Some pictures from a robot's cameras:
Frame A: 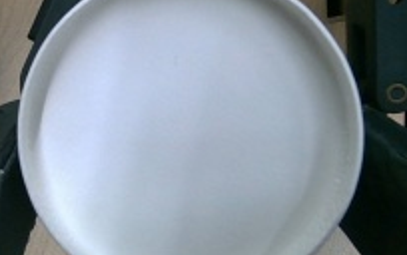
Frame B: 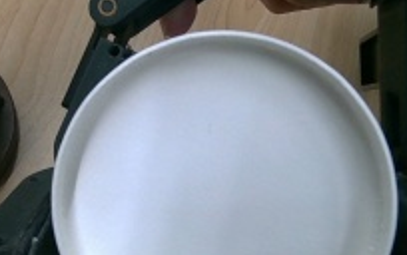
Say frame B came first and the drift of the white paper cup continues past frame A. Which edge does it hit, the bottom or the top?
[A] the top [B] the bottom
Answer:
A
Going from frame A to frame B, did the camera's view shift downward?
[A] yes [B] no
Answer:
B
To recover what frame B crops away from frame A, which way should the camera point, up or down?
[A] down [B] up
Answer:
A
